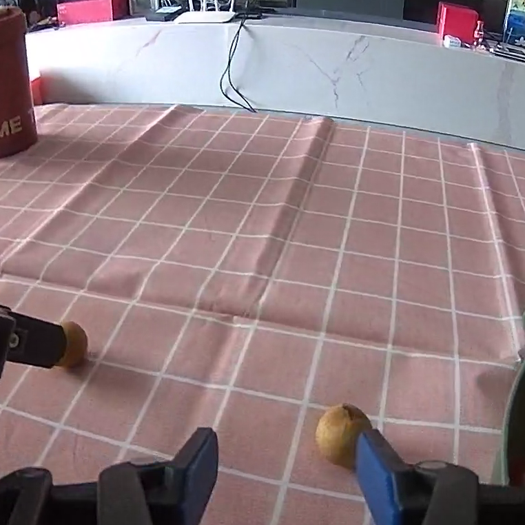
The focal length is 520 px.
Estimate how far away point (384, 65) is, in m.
1.491
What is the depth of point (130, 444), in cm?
23.3
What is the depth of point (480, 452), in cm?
23.3
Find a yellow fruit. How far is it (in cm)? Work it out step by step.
Position in the image: (340, 426)
Edges: (329, 461), (352, 406)
Apparent size = √((352 - 329)² + (461 - 406)²) = 60 px
Physical size ≈ 2.6 cm
Depth = focal length × physical size / apparent size = 520 × 2.6 / 60 = 22.5 cm
